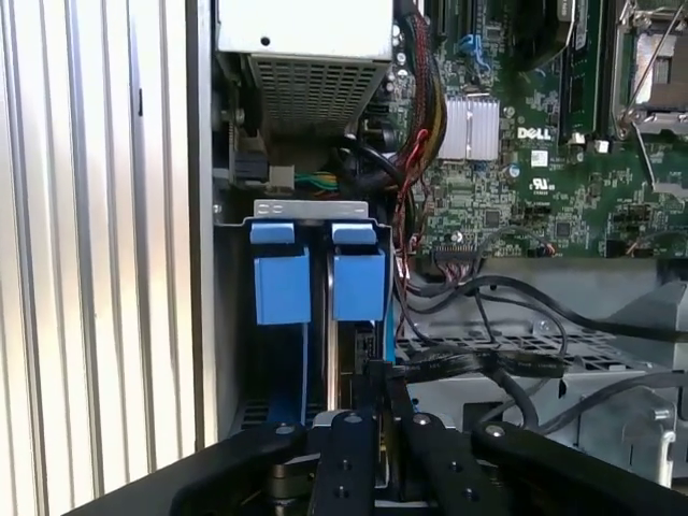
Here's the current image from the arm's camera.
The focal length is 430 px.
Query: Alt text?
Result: A black robot gripper reaches into an open Dell computer with blue plastic parts, cables and a green circuit board.
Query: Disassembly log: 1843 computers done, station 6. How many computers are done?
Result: The log says 1843 computers are done.
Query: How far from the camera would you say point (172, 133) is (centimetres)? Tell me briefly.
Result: About 30.4 cm.
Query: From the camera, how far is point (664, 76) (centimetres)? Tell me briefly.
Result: Point (664, 76) sits about 32.2 cm away.
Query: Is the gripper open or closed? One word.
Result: Closed
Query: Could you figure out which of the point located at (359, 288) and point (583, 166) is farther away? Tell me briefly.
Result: Farther: point (583, 166)
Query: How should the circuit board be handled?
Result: Gently, by its edges, with static protection.
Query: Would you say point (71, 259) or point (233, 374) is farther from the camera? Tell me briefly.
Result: Point (71, 259), I'd say.
